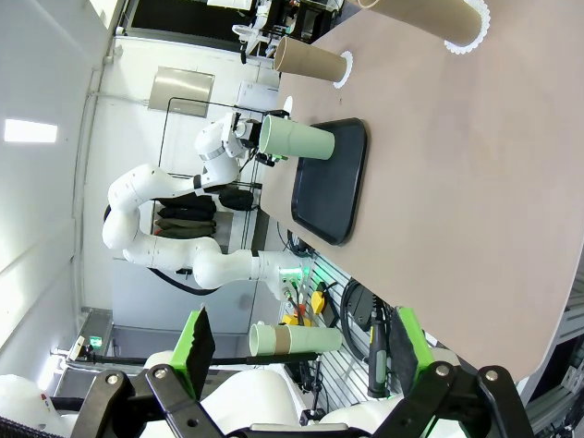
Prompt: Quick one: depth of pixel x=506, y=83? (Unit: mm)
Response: The depth is 315 mm.

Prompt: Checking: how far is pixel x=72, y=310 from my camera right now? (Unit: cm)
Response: Maybe 378.3 cm.

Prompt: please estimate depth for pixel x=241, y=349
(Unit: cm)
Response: Its depth is about 470.8 cm.

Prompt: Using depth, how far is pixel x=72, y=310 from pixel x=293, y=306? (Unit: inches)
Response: About 164.7 in.

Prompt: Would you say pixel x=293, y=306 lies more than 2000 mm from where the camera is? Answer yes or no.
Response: No

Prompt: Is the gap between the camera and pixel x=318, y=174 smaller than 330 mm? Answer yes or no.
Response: No

